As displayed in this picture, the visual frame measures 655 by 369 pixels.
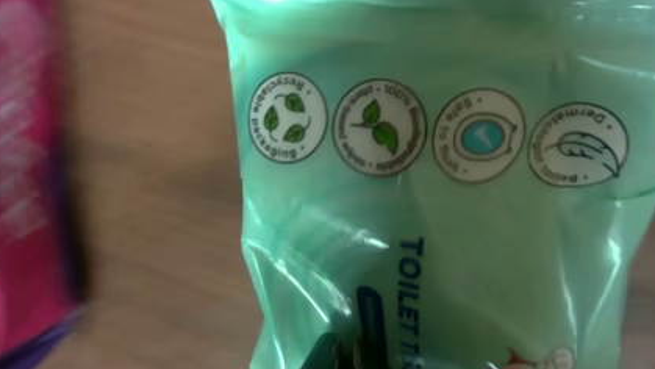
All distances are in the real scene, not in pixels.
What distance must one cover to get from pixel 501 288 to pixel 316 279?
35mm

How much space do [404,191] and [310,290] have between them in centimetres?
2.7

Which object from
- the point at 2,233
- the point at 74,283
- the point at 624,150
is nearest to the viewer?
the point at 624,150

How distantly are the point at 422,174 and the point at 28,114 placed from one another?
0.311 ft

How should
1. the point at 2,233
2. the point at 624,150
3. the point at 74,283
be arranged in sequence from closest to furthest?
1. the point at 624,150
2. the point at 2,233
3. the point at 74,283

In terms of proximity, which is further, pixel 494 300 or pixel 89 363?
pixel 89 363

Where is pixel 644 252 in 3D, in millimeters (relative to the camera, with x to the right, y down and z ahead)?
(60, 13, 93)

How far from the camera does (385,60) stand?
0.092 m

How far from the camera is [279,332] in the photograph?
10.5 cm

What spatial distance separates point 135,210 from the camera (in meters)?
0.133

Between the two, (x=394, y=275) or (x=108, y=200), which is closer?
(x=394, y=275)

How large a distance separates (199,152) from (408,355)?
0.066 m

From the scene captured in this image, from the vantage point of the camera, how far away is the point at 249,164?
10.0 cm

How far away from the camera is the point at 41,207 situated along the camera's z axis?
0.424ft

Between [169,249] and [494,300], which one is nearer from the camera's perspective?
[494,300]

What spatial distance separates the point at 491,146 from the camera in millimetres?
91

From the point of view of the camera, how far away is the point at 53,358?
0.534 ft

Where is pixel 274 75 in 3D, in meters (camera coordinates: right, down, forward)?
(-0.010, -0.021, 0.096)

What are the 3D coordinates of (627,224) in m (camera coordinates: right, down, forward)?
(0.056, 0.007, 0.092)

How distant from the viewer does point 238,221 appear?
0.403 feet

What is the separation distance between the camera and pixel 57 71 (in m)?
0.128

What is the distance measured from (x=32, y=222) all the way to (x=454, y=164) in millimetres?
103
